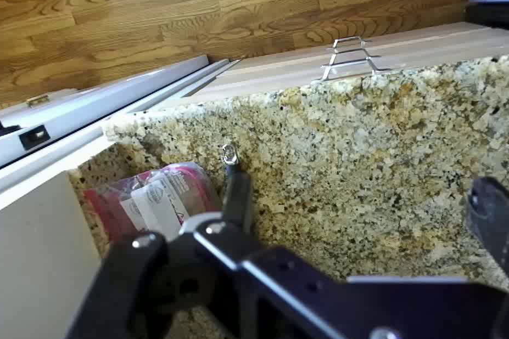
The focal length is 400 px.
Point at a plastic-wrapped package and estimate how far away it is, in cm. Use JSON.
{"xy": [146, 202], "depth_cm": 58.7}
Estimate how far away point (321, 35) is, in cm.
156.2
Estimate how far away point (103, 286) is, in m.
0.091
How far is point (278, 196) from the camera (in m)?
0.642
